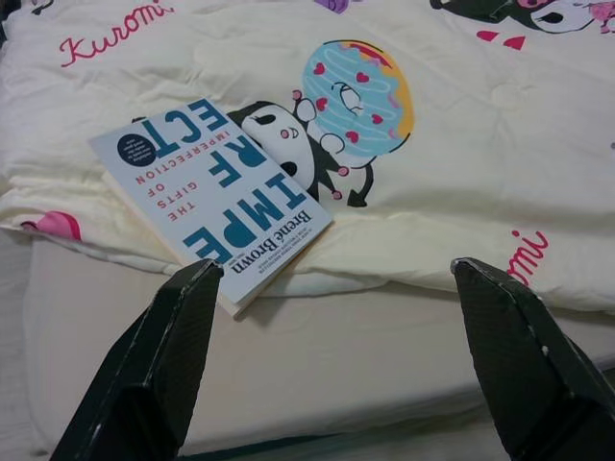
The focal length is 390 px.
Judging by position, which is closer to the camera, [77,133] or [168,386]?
[168,386]

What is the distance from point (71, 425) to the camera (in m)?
0.060

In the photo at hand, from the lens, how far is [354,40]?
0.427m

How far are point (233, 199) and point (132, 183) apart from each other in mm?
89

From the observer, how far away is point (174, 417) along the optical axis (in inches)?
2.94

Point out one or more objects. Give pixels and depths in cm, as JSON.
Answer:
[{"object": "book", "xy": [211, 198], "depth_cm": 36.3}]

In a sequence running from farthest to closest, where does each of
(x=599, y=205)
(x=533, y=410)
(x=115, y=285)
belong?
(x=115, y=285)
(x=599, y=205)
(x=533, y=410)

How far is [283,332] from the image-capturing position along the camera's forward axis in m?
0.377

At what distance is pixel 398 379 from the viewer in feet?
1.202

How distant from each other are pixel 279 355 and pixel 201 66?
1.036ft

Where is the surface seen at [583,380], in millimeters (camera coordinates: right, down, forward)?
(45, 25, 65)

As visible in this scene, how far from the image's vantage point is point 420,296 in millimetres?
389

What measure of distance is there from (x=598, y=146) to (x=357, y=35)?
26.5cm

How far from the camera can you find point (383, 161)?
1.247ft

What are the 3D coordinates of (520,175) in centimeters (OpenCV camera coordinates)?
(19.6, -5.3, 36.4)

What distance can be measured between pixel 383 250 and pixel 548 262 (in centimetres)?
14.7

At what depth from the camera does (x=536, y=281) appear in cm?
34.5

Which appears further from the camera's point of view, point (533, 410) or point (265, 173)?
point (265, 173)
